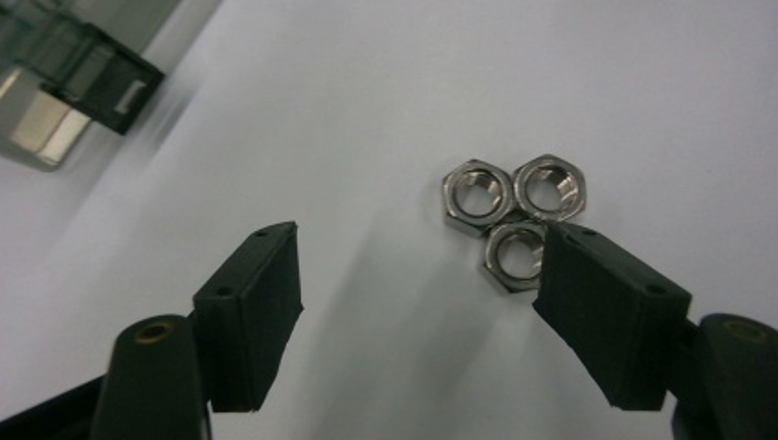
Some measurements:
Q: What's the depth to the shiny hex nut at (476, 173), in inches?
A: 5.0 inches
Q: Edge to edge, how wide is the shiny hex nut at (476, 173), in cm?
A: 2.2 centimetres
